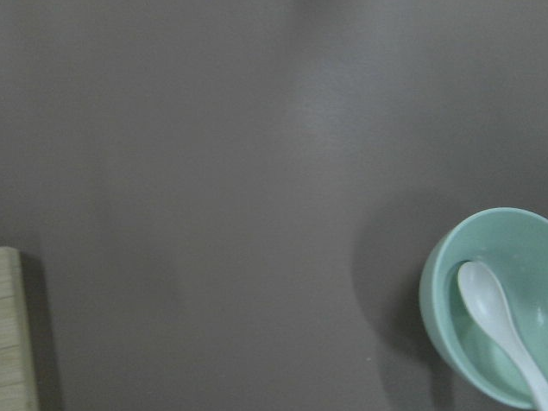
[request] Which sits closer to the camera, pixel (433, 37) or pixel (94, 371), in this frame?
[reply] pixel (94, 371)
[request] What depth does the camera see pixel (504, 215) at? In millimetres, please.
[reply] 289
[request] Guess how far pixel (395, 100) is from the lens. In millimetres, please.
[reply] 360
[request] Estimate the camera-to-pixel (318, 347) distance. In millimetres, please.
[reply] 295
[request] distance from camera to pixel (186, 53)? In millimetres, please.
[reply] 337
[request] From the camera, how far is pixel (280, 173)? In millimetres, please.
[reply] 324
